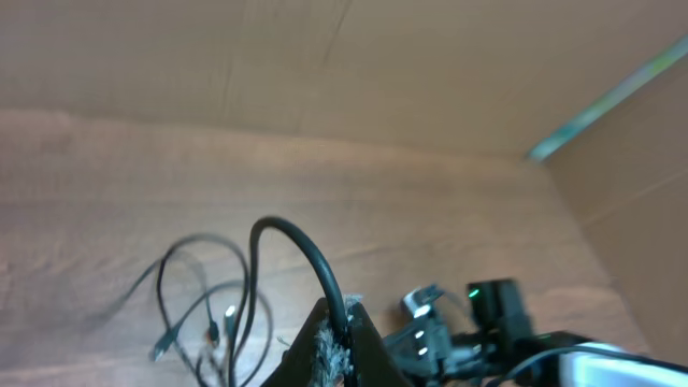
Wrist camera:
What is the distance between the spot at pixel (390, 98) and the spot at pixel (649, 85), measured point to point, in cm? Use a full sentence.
As the crow flies, the spot at pixel (390, 98) to the spot at pixel (649, 85) is 62.4 centimetres.
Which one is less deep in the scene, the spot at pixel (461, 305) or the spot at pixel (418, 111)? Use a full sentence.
Of the spot at pixel (461, 305) and the spot at pixel (418, 111), nearest the camera position is the spot at pixel (461, 305).
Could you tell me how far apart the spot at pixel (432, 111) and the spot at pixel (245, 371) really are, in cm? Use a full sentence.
Between the spot at pixel (432, 111) and the spot at pixel (245, 371), the distance is 59.5 centimetres.
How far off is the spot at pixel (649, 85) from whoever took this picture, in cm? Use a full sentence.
From where the picture was taken, the spot at pixel (649, 85) is about 79.4 centimetres away.
